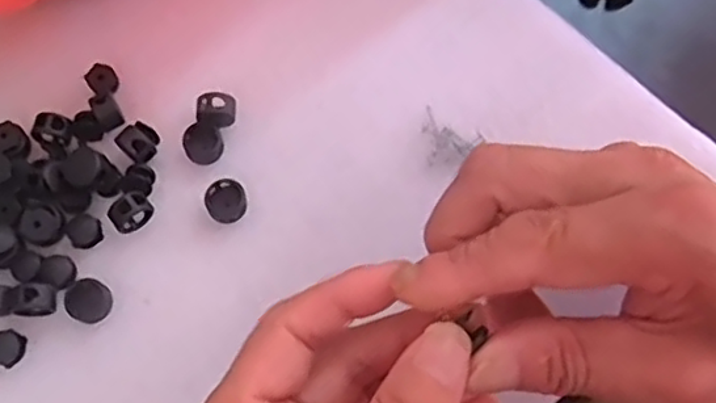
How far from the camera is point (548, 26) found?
1.106ft

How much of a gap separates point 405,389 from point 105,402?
0.137 metres

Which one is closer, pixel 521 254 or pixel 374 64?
pixel 521 254

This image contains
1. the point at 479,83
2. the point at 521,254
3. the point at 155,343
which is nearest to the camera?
the point at 521,254

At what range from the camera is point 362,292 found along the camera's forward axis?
0.771ft

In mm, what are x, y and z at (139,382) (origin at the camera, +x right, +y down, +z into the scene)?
(-87, 72, 295)

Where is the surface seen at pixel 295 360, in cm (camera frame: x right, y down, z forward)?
(-2.0, 4.9, 23.5)

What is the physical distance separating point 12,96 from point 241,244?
0.124 metres

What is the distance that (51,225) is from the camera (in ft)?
0.977

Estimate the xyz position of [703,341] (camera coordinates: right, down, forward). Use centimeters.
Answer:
(9.6, 3.9, 22.2)

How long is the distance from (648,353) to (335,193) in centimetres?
13.8

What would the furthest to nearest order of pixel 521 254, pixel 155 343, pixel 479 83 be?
1. pixel 479 83
2. pixel 155 343
3. pixel 521 254

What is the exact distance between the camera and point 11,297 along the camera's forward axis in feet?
0.944

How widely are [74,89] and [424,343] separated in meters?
0.197

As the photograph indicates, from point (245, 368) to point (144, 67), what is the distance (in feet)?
0.532

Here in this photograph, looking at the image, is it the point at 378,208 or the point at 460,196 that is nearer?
the point at 460,196

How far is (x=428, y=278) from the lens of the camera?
226 millimetres

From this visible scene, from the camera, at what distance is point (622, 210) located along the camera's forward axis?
20.8 centimetres

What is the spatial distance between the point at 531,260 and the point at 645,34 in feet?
0.632

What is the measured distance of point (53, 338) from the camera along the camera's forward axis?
0.295m

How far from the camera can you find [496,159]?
23.2 cm

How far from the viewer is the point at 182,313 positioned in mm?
302
